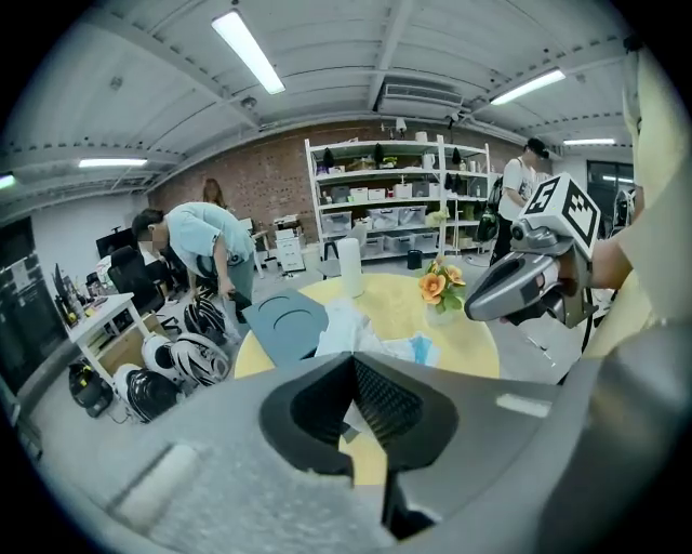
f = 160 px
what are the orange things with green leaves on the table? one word Flowers
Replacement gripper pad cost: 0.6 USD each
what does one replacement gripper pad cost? A replacement gripper pad costs 0.6 USD.
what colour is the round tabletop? The round tabletop is yellow.
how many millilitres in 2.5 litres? 2.5 litres is 2500 millilitres.
How far is the person near (204, 243) from where the picture was taken? [metres] Tell me briefly. Roughly 0.72 m from the viewpoint.
Distance of the spot at (462, 196) from the lens? [metres] Tell me briefly. The camera is 2.44 m from the spot at (462, 196).
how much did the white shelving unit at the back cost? Can't tell what the shelving cost from a photo.
Give the depth of the box near (287, 325) relative to the camera. [metres] Tell me briefly. About 0.30 m from the camera.
